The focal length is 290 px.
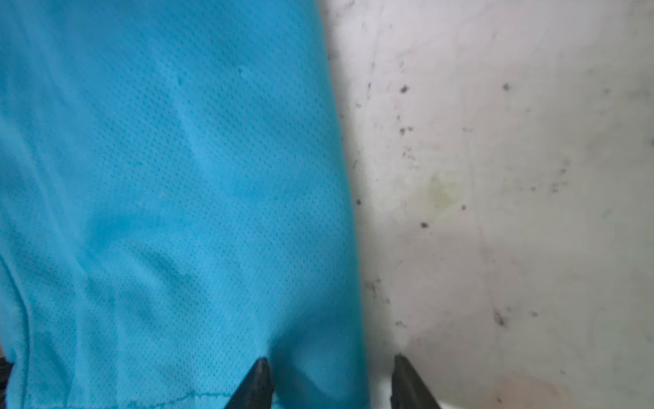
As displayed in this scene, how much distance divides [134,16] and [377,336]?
0.377ft

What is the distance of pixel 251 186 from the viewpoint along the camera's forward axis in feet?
0.280

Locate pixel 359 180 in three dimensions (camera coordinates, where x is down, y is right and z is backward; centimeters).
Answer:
(-0.7, 1.0, -8.8)

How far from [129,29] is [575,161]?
122 millimetres

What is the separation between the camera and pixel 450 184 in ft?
0.264

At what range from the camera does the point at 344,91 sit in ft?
0.273

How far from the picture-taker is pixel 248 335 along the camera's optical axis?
0.329 ft

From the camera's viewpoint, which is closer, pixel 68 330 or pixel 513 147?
pixel 513 147

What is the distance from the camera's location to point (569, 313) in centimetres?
7.8

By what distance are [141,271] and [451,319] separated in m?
0.103

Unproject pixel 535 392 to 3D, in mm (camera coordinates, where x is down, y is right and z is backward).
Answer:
(52, 62, -85)

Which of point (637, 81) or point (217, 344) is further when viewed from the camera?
point (217, 344)

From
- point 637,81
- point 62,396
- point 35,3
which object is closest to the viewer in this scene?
point 637,81

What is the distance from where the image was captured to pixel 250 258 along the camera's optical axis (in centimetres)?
9.2

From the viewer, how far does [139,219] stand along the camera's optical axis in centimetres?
9.6

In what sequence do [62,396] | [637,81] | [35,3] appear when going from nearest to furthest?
[637,81]
[35,3]
[62,396]

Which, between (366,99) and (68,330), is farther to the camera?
(68,330)

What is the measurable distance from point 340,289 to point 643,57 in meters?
0.090

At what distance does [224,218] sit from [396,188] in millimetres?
54

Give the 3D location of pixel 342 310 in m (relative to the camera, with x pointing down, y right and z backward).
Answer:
(0.031, 0.005, -0.090)

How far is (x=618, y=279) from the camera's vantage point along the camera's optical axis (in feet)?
0.239

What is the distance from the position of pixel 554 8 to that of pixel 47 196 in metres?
0.159

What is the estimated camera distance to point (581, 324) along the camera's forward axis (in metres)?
0.078
